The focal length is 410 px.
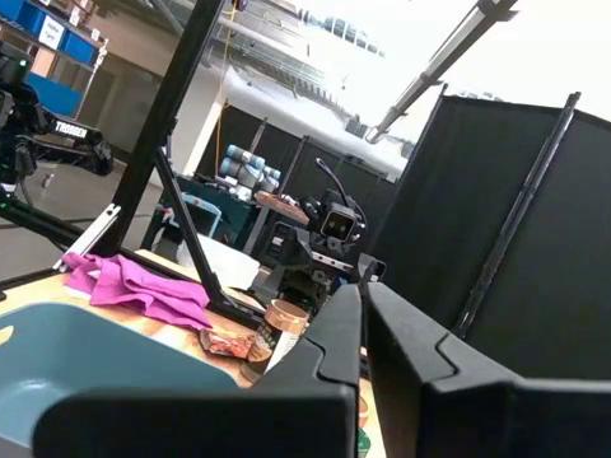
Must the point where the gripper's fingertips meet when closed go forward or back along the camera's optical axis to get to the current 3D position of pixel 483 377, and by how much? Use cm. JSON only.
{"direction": "back", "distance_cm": 4.8}

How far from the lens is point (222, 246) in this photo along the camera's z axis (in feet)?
8.055

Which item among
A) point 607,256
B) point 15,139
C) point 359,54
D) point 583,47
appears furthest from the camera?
point 359,54

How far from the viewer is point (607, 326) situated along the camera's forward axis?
1222 mm

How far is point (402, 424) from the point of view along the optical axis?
0.223 ft

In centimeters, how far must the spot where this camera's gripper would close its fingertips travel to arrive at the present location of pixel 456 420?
6.0

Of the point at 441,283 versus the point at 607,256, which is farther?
the point at 441,283

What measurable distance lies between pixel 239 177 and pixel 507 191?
6.358ft

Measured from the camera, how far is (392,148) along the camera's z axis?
4.564m

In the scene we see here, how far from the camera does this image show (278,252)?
607 millimetres

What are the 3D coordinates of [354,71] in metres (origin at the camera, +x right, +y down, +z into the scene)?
(0.490, -1.566, 4.099)

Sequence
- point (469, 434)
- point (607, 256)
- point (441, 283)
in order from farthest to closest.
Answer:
point (441, 283) → point (607, 256) → point (469, 434)

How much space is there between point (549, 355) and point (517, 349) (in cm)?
9.4

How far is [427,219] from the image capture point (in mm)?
1559

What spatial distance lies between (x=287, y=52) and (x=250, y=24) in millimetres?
453

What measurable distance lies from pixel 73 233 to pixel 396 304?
2.736 feet

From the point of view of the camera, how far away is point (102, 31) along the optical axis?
4351mm

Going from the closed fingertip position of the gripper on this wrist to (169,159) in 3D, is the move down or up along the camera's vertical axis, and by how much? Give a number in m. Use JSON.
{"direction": "up", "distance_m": 0.147}

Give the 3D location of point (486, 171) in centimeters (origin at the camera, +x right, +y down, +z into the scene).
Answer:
(62.2, -19.9, 139.5)

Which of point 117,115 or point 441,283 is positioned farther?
point 117,115

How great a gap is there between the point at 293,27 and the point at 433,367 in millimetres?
4306

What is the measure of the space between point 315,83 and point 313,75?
78 mm

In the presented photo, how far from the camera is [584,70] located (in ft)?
8.609

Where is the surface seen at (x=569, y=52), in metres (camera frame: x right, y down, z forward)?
(1.742, -1.163, 2.654)

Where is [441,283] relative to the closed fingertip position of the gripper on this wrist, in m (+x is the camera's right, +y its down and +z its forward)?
(0.470, 0.174, 1.349)

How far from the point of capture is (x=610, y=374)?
1231 millimetres
